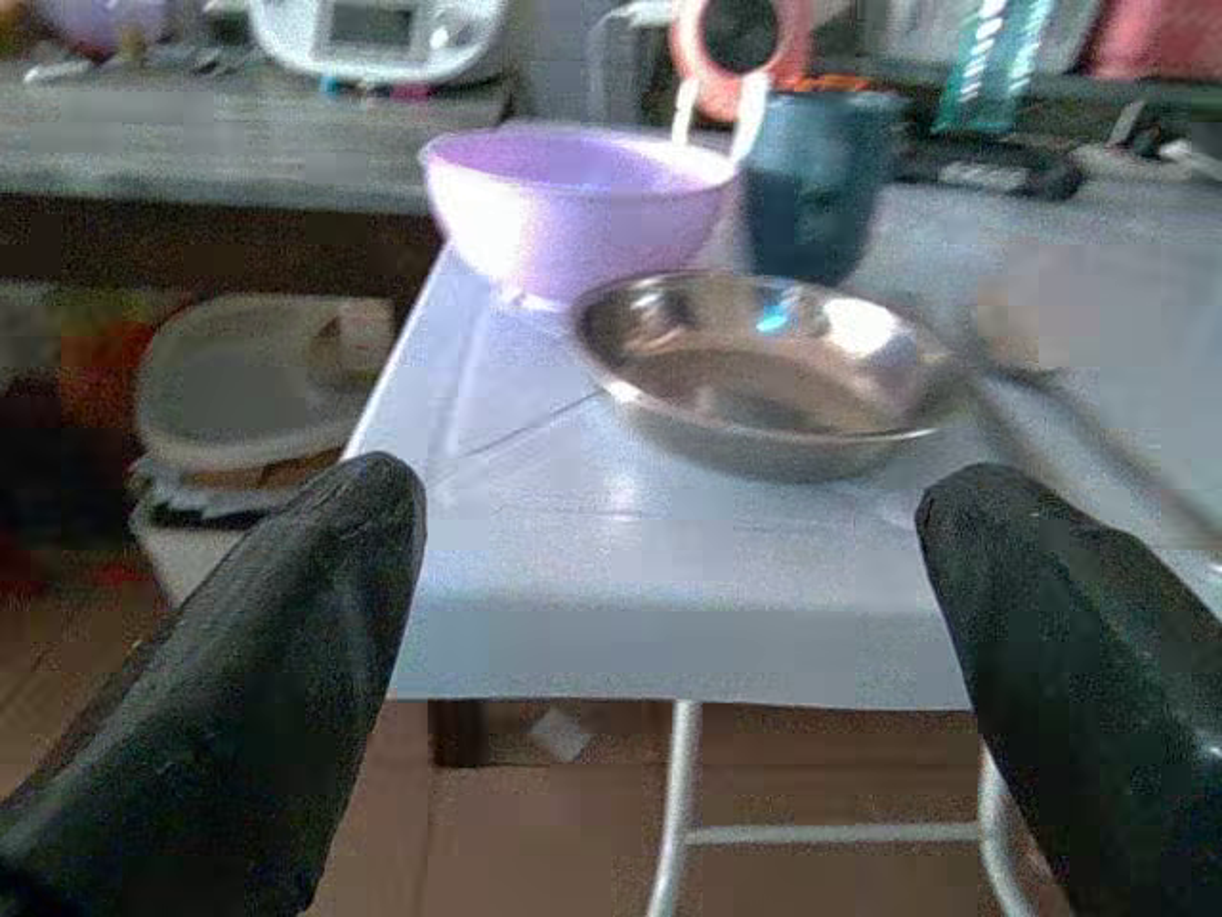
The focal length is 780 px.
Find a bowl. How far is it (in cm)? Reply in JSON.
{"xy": [558, 211], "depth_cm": 29.2}
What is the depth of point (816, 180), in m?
0.340
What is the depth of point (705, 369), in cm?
28.7
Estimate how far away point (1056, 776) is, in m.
0.072
